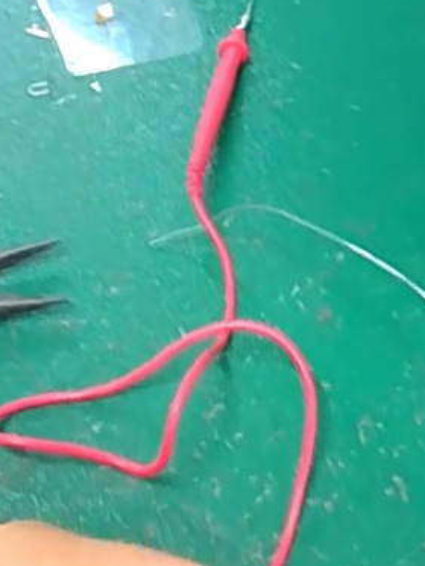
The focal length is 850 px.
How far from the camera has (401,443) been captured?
29.1cm

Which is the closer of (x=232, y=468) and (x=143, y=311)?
(x=232, y=468)

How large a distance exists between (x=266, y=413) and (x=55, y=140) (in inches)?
6.28

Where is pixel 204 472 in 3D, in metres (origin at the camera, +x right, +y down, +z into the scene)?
(-0.003, 0.062, 0.287)

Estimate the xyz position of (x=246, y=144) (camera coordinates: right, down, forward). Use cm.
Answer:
(1.5, -6.2, 37.7)

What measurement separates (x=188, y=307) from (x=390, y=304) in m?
0.076

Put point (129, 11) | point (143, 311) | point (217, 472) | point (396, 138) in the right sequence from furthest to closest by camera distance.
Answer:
point (129, 11) → point (396, 138) → point (143, 311) → point (217, 472)

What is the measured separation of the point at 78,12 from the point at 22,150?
9.4cm

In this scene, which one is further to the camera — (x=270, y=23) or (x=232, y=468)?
(x=270, y=23)

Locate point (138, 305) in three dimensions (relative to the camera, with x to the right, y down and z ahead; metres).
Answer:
(-0.028, 0.008, 0.325)

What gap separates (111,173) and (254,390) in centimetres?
11.9

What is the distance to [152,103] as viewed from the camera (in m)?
0.383

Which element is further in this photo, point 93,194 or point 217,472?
point 93,194

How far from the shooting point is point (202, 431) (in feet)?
0.972

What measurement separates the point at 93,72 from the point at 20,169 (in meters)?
0.067

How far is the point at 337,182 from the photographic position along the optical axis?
1.200ft

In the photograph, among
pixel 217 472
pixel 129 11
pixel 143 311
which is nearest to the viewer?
pixel 217 472

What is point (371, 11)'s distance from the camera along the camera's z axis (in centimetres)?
41.7

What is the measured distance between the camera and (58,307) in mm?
320

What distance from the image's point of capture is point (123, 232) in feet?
1.128

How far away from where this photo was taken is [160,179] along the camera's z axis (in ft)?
1.179

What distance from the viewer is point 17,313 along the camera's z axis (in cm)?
31.7

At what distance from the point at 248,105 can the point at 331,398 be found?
0.151 m
